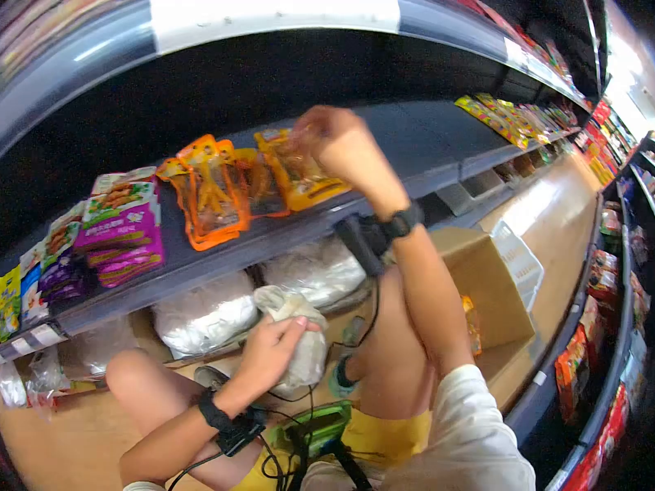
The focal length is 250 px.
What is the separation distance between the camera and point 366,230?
0.255m

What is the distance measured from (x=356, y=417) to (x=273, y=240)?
0.346m

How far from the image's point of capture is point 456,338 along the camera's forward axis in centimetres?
26.3

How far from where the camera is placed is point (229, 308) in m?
0.473

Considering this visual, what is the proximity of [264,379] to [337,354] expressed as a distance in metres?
0.457

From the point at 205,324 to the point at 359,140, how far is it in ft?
1.498

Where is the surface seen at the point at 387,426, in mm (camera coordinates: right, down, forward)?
(98, 280, 309)

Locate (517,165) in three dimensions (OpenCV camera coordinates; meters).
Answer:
(1.106, -0.441, 1.092)

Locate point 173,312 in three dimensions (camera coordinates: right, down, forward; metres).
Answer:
(-0.339, 0.153, 0.471)

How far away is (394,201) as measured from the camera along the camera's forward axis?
24.2 centimetres

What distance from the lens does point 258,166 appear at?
0.391 metres

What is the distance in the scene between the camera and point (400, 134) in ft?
1.797

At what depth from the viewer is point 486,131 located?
0.609 meters

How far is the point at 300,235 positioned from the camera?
0.394 metres

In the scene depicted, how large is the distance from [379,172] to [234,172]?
261mm

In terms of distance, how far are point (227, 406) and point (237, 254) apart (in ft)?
0.739

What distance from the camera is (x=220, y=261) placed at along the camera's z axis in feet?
1.207
